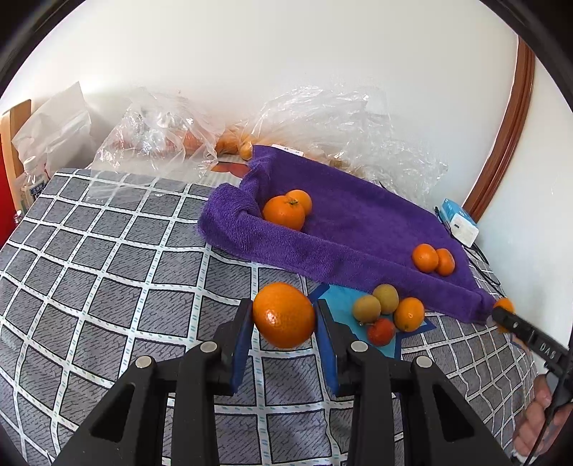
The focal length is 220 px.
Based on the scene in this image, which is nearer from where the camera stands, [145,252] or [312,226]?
[145,252]

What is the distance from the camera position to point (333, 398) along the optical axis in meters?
0.115

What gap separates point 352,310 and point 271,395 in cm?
9.7

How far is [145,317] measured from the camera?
0.396ft

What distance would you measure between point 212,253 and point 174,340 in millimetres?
81

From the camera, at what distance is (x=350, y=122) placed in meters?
0.373

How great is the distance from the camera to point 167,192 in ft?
0.702

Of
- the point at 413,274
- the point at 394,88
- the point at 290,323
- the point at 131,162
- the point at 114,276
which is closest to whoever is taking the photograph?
the point at 290,323

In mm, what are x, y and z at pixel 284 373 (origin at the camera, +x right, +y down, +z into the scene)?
(1, 79, 124)

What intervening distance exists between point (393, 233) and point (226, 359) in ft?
1.001

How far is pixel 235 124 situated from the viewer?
1.171ft

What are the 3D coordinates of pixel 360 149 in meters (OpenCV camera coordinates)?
(0.155, -0.199, 0.391)

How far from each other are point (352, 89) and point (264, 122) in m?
0.211

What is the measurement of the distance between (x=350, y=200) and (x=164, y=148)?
0.945ft

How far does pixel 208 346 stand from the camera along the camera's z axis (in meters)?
0.074

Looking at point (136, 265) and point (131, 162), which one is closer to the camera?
point (136, 265)

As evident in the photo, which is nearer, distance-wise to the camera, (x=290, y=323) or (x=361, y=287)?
(x=290, y=323)

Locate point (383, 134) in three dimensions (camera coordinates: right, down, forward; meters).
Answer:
(0.213, -0.243, 0.388)

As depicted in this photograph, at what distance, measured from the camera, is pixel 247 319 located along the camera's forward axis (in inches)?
3.78

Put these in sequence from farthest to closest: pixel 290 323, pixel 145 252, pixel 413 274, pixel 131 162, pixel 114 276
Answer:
pixel 131 162, pixel 413 274, pixel 145 252, pixel 114 276, pixel 290 323

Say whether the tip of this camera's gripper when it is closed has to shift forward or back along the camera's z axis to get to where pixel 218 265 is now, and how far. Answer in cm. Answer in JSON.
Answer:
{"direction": "forward", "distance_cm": 4.2}

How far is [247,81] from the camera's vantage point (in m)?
0.341

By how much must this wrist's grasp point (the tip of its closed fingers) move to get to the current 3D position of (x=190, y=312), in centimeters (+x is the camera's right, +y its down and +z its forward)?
(-6.1, 0.7, 0.2)

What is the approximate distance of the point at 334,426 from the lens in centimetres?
10.0

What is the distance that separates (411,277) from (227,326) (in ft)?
0.586

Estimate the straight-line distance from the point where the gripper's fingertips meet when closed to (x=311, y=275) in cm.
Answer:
6.6

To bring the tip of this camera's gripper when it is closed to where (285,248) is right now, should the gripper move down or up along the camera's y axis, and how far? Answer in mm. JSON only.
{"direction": "up", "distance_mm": 35}
